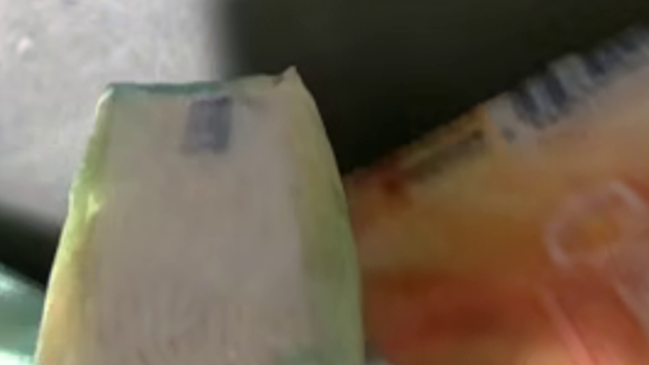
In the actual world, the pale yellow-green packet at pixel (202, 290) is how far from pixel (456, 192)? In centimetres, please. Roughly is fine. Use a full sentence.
The distance separating the pale yellow-green packet at pixel (202, 290) and pixel (456, 192) is roughly 5 centimetres.

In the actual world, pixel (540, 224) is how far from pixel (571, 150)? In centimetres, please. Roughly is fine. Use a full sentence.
The distance separating pixel (540, 224) and pixel (571, 150) is roughly 1 centimetre.

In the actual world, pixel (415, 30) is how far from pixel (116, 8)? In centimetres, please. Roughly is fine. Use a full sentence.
The distance separating pixel (415, 30) and pixel (116, 8) is roughly 4 centimetres.

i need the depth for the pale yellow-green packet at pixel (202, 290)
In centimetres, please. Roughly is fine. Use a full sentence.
From where the picture was taken, the pale yellow-green packet at pixel (202, 290) is about 7 centimetres away.

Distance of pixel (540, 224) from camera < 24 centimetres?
yes

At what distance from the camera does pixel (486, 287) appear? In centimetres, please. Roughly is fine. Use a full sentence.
From the lens, pixel (486, 287) is about 11 centimetres away.

